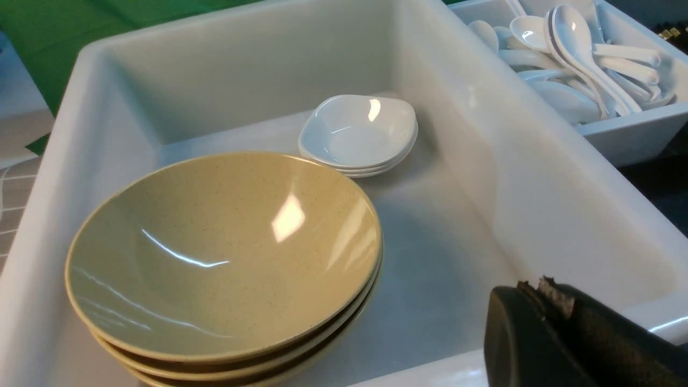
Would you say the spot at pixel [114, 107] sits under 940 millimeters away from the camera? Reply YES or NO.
YES
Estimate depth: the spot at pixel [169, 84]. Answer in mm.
608 millimeters
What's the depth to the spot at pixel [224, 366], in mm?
291 millimeters
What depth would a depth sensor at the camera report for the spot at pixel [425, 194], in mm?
524 millimeters
